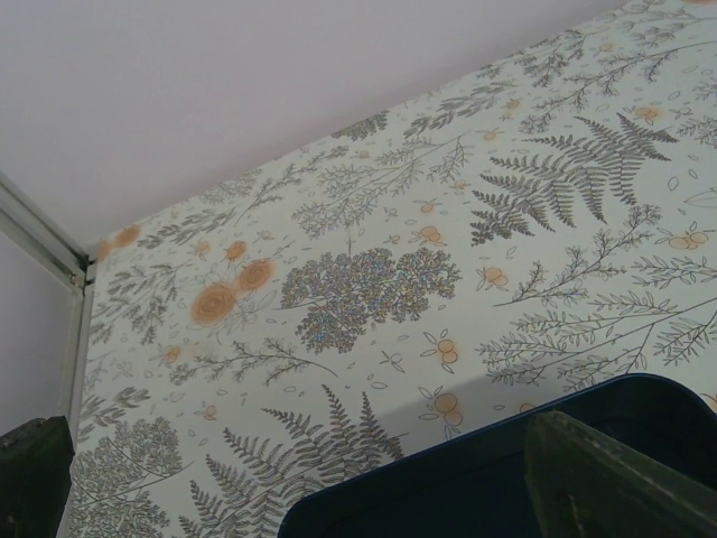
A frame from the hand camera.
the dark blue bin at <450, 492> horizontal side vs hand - Right
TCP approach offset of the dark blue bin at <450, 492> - 104mm
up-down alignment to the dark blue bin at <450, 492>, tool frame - Down: 136mm
